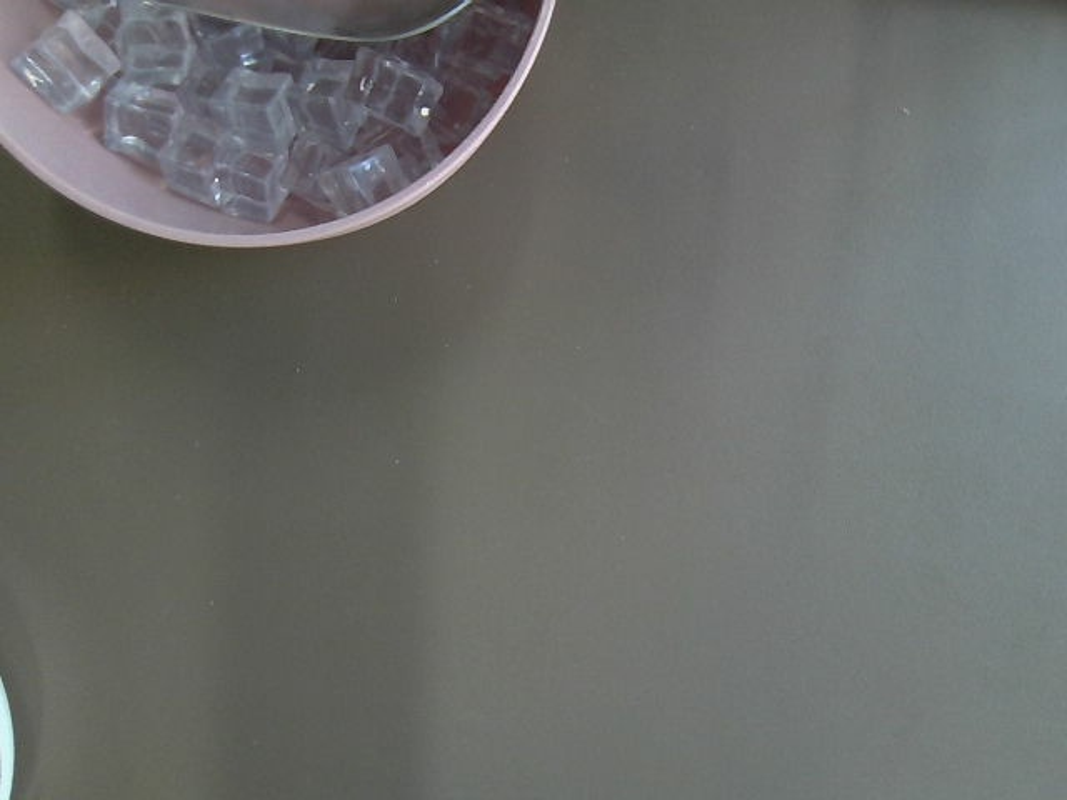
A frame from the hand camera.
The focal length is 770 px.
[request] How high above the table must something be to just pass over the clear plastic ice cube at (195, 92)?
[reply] 50 millimeters.
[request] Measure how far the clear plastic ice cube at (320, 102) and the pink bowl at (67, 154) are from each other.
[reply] 89 millimeters.
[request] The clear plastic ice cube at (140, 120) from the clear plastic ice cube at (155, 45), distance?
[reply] 27 millimeters.
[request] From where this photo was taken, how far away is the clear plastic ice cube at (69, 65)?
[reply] 277 millimeters.
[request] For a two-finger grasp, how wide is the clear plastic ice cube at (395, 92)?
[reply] 22 millimeters.
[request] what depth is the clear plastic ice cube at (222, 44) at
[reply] 276 millimeters.
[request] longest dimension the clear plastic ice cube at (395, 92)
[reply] 31 millimeters.
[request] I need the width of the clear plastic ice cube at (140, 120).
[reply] 26 millimeters.
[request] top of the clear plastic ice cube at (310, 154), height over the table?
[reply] 50 millimeters.
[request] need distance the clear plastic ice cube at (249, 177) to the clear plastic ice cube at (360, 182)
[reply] 42 millimeters.
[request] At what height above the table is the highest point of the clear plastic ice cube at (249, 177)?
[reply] 48 millimeters.
